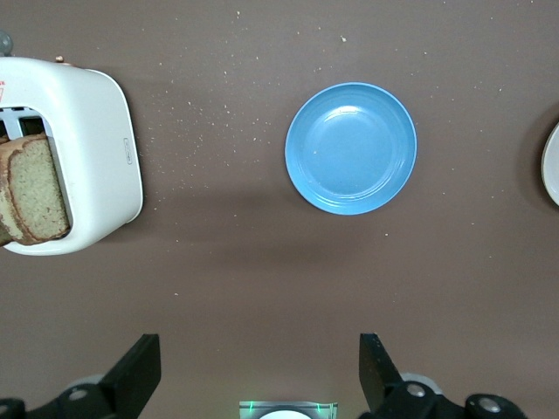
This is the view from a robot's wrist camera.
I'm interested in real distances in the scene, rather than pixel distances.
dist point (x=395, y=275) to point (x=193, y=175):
0.38 m.
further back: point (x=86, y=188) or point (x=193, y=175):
Point (x=193, y=175).
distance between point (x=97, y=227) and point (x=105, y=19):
0.30 m.
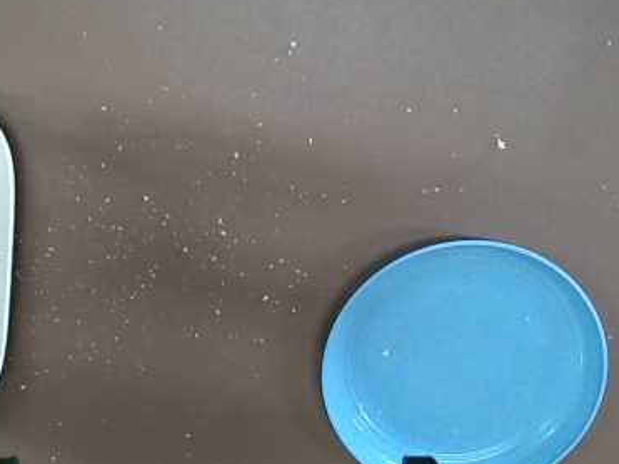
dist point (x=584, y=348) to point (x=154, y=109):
0.34 m.
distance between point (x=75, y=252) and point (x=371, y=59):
0.24 m.
